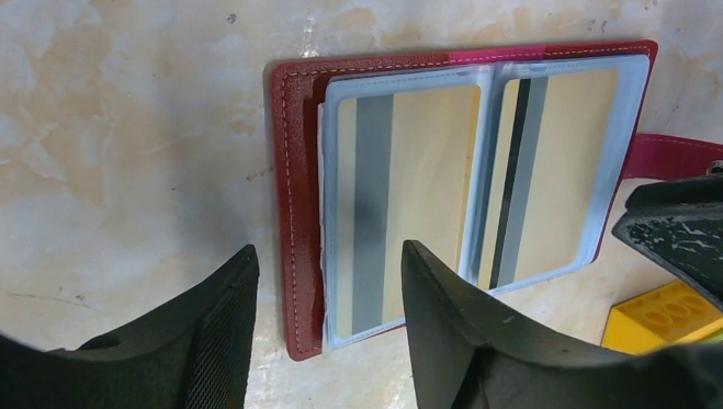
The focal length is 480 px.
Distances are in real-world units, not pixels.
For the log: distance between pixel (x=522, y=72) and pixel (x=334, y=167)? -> About 0.075 m.
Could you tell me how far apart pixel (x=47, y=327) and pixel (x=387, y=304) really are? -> About 0.108 m.
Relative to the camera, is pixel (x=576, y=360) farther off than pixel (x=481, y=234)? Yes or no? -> No.
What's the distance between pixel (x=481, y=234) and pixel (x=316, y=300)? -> About 0.068 m.
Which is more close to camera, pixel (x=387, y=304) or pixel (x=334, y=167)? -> Pixel (x=334, y=167).
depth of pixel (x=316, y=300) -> About 0.165 m.
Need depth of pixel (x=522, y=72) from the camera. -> About 0.164 m.
